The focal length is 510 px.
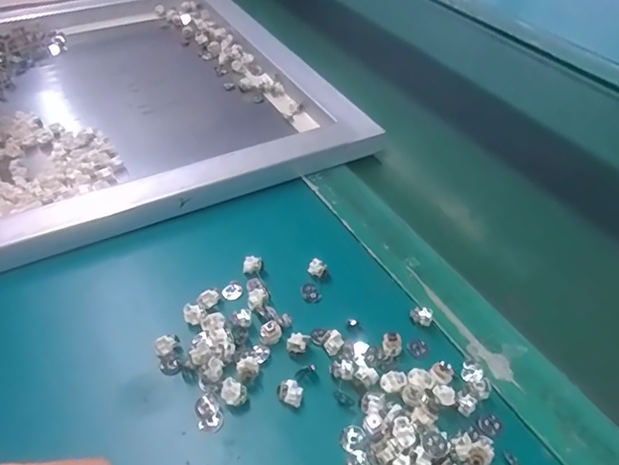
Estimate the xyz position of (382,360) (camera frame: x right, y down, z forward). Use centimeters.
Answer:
(5.0, 8.8, 35.5)

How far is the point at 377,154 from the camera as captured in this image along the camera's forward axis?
53.0 centimetres

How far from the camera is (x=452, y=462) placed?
29.7cm

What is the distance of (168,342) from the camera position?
1.168ft

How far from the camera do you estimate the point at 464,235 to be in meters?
0.463

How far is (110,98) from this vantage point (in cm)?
61.2

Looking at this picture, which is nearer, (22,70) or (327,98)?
(327,98)

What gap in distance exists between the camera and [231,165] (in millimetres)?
477

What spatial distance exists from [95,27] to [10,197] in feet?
1.345

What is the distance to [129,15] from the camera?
0.793 meters

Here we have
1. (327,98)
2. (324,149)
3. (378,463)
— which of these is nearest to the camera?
(378,463)

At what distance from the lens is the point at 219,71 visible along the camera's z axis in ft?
2.169

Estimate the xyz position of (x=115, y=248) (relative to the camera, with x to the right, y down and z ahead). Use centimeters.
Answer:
(-16.7, 1.4, 44.3)

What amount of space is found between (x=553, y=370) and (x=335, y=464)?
0.541 feet

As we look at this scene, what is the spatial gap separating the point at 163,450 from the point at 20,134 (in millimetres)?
391

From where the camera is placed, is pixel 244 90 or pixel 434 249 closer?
pixel 434 249

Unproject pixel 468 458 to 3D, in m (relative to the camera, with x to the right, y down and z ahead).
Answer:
(0.093, 0.132, 0.300)

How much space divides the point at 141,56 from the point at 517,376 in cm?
61.4

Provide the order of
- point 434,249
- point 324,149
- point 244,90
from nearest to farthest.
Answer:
point 434,249 < point 324,149 < point 244,90

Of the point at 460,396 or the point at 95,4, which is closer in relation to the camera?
the point at 460,396

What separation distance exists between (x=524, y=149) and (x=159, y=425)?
0.438 meters

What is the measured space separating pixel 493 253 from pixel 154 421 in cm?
30.8

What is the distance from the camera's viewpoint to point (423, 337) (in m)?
0.374
